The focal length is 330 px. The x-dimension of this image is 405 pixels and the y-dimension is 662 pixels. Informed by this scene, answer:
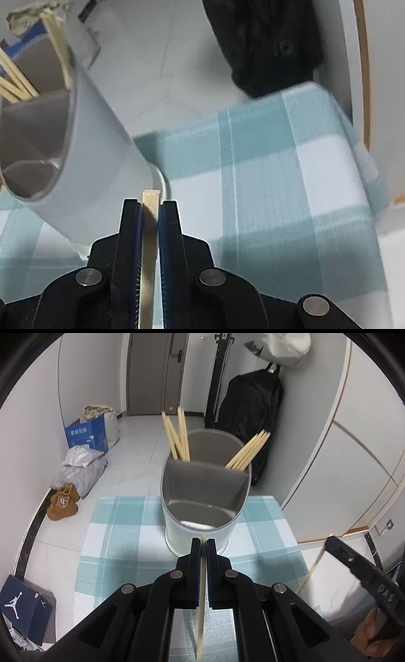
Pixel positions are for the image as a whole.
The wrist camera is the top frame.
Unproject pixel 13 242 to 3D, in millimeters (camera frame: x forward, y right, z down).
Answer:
(354, -225, 102)

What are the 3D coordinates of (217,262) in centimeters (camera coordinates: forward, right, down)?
(25.9, 1.3, 7.8)

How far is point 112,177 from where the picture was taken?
0.248m

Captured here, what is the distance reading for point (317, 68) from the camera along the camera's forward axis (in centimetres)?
52.3

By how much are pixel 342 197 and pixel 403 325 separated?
0.467m

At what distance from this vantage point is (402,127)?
1.236 feet

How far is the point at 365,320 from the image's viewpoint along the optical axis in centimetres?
18.6

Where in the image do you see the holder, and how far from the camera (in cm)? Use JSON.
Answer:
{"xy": [67, 160], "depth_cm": 21.2}

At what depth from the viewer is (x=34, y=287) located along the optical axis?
30.0 cm

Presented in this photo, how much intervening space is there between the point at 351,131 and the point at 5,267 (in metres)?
0.432

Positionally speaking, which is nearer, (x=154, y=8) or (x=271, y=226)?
(x=271, y=226)

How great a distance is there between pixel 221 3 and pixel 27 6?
1398 mm

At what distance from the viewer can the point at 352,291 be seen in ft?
0.665

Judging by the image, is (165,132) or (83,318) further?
(165,132)

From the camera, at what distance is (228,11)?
16.34 inches

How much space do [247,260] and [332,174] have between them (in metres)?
0.098

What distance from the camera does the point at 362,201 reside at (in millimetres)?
244

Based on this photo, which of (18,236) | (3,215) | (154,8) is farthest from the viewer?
(154,8)
